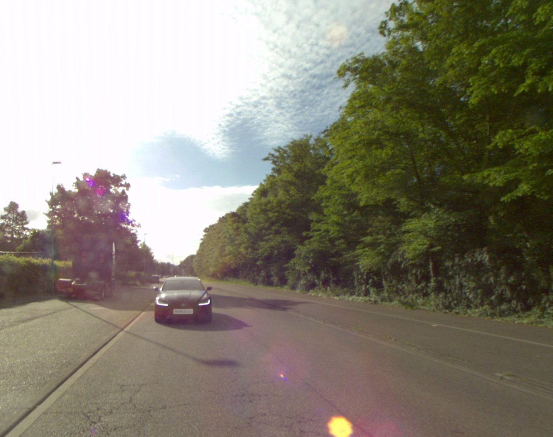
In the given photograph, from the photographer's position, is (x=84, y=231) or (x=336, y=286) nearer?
(x=336, y=286)

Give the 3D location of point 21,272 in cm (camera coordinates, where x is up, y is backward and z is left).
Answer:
(-269, -1684, 1378)

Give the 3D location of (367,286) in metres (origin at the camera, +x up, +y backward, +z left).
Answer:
(-3.92, -21.81, -4.80)

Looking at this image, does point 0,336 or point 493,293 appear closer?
point 0,336

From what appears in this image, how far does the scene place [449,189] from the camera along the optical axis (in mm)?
15795

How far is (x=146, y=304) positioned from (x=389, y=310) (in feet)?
39.1

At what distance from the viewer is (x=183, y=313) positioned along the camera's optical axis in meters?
11.6

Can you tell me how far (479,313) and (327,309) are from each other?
5564mm

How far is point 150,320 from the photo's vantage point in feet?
40.2

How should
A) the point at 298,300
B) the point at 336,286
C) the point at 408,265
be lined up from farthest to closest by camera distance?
the point at 336,286 → the point at 298,300 → the point at 408,265

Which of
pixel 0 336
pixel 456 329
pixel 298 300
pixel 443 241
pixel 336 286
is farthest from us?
pixel 336 286

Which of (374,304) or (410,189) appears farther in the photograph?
(374,304)

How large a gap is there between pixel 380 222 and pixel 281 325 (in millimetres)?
12843

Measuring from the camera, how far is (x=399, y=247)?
18379mm

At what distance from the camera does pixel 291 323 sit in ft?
42.7

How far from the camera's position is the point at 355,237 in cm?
2712

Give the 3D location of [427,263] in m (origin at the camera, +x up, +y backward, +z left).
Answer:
(-2.06, -17.63, -6.16)

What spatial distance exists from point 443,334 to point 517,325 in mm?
2722

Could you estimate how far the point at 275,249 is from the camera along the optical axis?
110 feet

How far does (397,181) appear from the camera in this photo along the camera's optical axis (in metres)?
19.1

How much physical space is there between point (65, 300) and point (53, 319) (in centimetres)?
768

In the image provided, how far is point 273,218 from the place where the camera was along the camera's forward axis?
119ft

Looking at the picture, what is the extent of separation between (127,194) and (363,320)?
1608 inches
